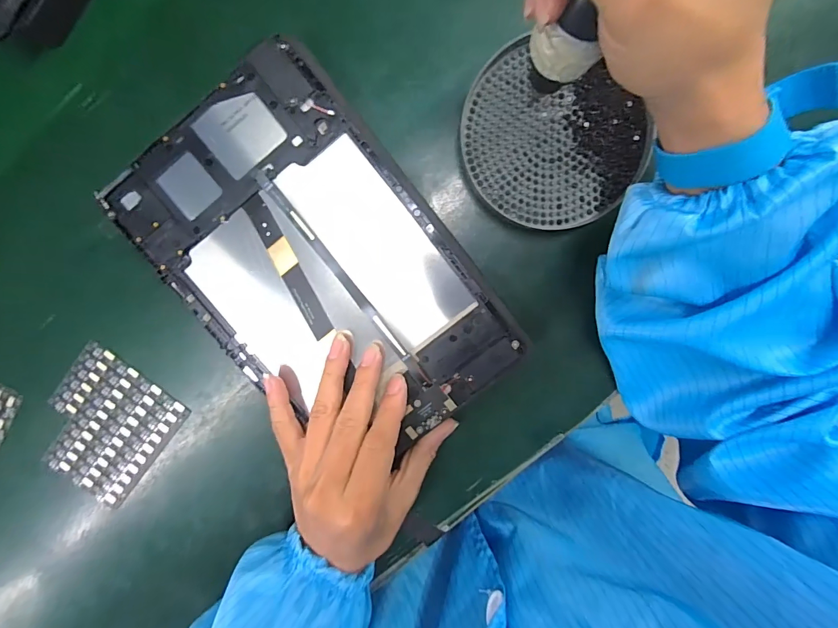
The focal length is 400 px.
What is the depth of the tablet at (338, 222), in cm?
24.5
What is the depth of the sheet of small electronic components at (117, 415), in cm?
28.3
